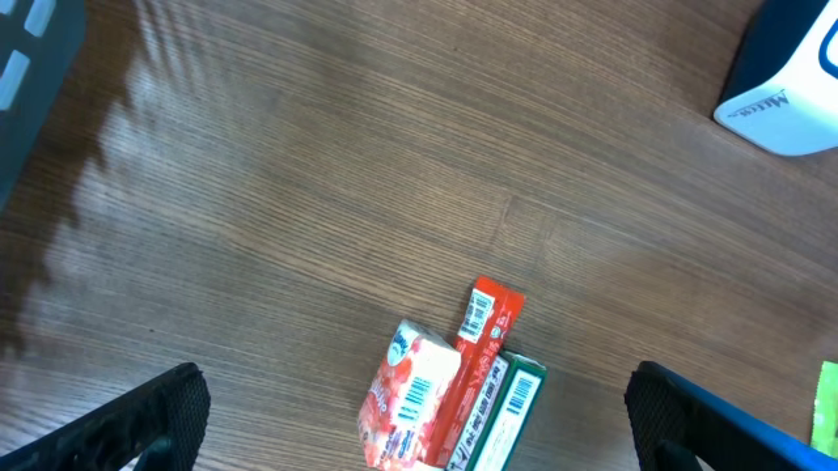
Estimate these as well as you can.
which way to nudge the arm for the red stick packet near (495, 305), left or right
right

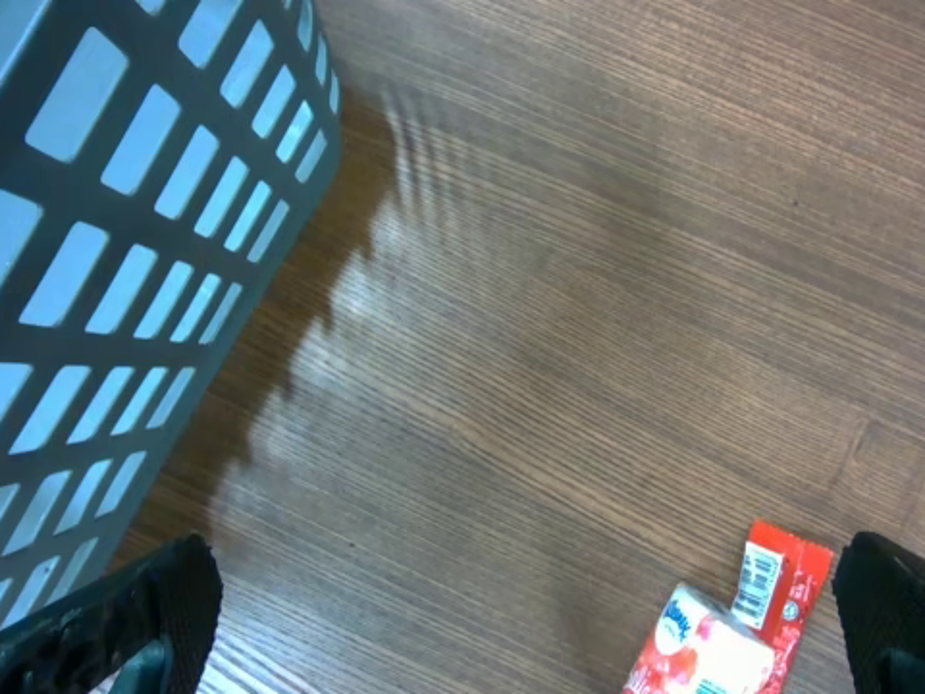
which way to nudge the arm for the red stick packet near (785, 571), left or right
right

